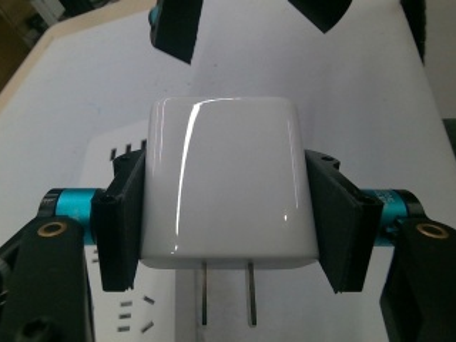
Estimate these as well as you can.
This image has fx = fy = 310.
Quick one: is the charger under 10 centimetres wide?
Yes.

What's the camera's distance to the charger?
9 centimetres.

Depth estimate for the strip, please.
17 centimetres.

